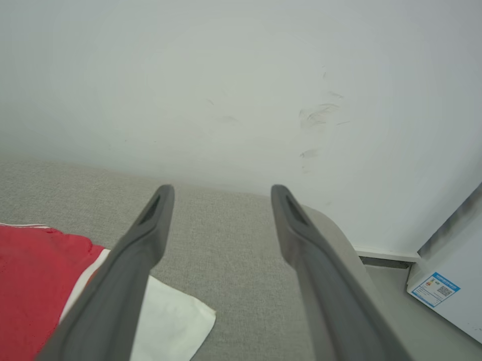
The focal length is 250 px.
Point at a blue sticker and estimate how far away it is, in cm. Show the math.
Pixel: (436, 289)
Edge pixels: (426, 279), (444, 300)
Size in pixels = √((444 − 426)² + (300 − 279)²) = 28 px
True size ≈ 7.6 cm
Depth = focal length × true size / size in pixels = 250 × 7.6 / 28 = 67.9 cm
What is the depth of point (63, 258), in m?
0.230
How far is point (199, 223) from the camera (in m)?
0.341
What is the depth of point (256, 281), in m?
0.284
